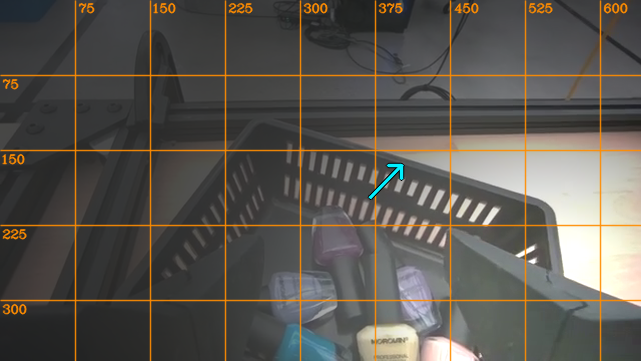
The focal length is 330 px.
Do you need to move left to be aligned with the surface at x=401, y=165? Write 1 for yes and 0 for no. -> 0
